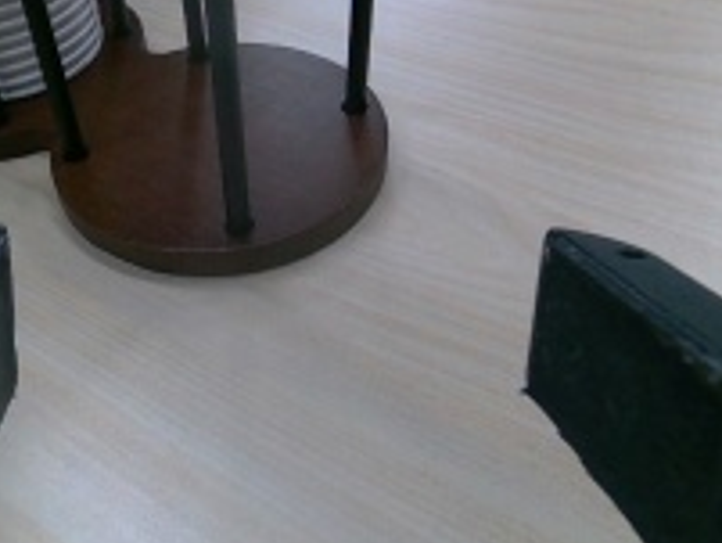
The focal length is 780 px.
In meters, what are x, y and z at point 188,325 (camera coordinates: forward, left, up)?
(0.204, 0.046, -0.014)

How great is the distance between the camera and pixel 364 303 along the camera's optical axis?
212 millimetres

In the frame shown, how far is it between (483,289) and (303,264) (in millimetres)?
48

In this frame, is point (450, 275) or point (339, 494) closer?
point (339, 494)

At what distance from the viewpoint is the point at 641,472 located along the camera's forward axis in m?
0.09

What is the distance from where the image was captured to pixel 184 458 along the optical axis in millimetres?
178

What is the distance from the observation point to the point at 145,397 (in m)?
0.19

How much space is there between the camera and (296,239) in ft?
0.70

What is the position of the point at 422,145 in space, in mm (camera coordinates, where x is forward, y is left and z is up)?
(259, -19, 41)

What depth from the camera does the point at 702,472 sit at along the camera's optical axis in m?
0.08

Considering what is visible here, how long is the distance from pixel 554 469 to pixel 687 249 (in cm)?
8.1

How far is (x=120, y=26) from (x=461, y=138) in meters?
0.13

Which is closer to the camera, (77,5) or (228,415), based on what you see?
(228,415)

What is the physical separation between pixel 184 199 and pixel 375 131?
6.4 cm

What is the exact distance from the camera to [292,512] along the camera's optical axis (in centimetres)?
17.1

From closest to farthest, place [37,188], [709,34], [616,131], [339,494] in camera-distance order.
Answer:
[339,494] → [37,188] → [616,131] → [709,34]

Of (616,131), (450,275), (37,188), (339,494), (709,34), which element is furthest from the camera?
(709,34)

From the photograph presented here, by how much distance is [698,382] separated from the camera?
0.08m

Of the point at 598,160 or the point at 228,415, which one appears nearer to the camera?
the point at 228,415

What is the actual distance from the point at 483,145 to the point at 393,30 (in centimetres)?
7.7

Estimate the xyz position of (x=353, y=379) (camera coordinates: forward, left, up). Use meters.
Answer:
(0.195, 0.003, -0.026)

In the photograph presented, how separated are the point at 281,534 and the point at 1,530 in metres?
0.06

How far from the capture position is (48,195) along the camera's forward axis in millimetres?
238
